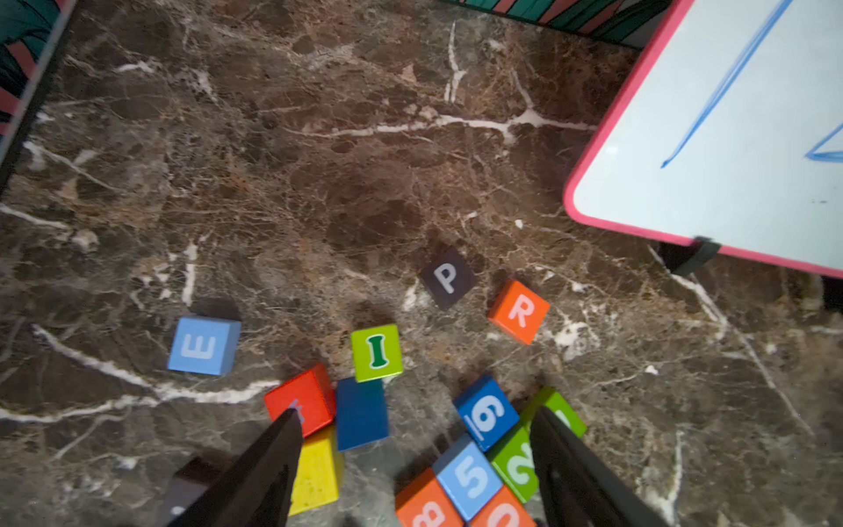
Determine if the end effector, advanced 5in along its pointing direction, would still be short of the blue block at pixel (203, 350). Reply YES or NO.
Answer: NO
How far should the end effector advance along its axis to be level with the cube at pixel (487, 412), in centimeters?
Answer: 6cm
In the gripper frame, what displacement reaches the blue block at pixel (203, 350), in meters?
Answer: Left 0.13m, down 0.04m, forward 0.07m
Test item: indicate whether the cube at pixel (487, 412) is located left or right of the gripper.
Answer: Right
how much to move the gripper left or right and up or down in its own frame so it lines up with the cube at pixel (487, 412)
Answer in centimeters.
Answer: Right 5cm, down 8cm
